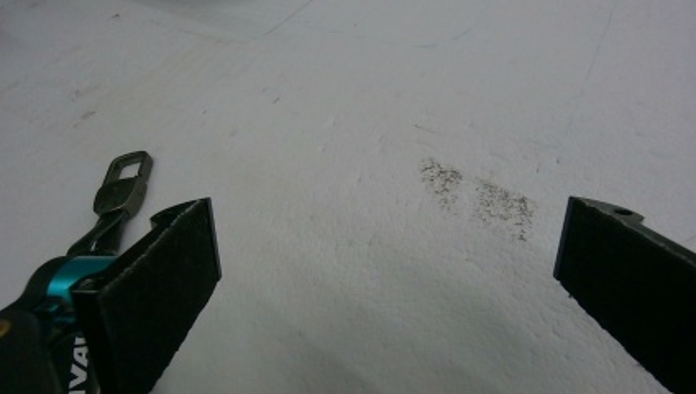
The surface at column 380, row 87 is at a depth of 20.0 centimeters.
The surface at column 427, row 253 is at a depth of 13.6 centimeters.
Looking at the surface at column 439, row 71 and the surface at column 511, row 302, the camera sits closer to the surface at column 511, row 302.
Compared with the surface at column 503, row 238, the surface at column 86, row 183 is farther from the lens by 5.3 centimeters.
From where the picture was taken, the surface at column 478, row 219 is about 14.1 centimeters away.
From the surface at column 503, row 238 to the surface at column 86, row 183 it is 20.7 centimeters.
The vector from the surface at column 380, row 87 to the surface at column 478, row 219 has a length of 9.7 centimeters.
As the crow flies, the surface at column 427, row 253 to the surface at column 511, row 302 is 3.3 centimeters.
